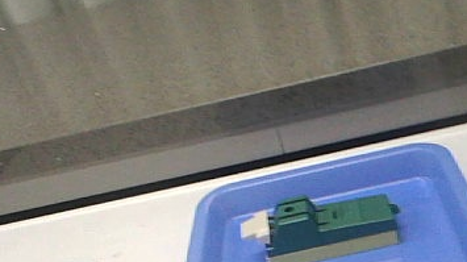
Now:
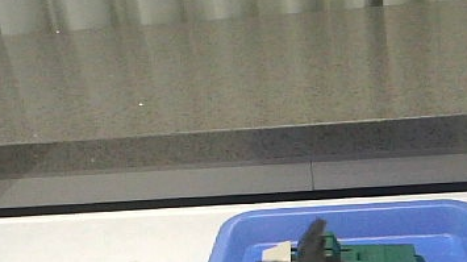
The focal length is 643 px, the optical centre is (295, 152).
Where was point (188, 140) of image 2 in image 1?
[151, 124]
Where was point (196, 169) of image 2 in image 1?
[164, 151]
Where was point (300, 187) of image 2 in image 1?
[270, 152]
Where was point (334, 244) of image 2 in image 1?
[309, 206]
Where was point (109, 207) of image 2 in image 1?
[85, 202]
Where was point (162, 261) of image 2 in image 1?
[145, 248]
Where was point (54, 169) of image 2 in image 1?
[22, 174]
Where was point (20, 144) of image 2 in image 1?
out of view
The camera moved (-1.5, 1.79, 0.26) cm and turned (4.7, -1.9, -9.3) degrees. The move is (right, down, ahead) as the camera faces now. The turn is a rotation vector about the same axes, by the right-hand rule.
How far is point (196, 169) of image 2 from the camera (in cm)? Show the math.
Match in image 1: (164, 151)
Lens distortion: small
With the camera's turn undone = (164, 151) rotated by (-4.7, 1.9, 9.3) degrees = (183, 184)
Disparity in y = 184 - 169 = 15 px
Pixels from centre = 184 - 152 = 32 px
Depth = (focal length * move down - pixels from centre * move ahead) / disparity = (643 * 1.79 - 32 * 0.26) / 15 = (1150.97 - 8.32) / 15 = 1142.65 / 15 = 76.2 cm
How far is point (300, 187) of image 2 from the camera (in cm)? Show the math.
Match in image 1: (270, 152)
Lens distortion: small
With the camera's turn undone = (270, 152) rotated by (-4.7, 1.9, 9.3) degrees = (287, 202)
Disparity in y = 202 - 187 = 15 px
Pixels from centre = 202 - 152 = 50 px
Depth = (focal length * move down - pixels from centre * move ahead) / disparity = (643 * 1.79 - 50 * 0.26) / 15 = (1150.97 - 13) / 15 = 1137.97 / 15 = 75.9 cm
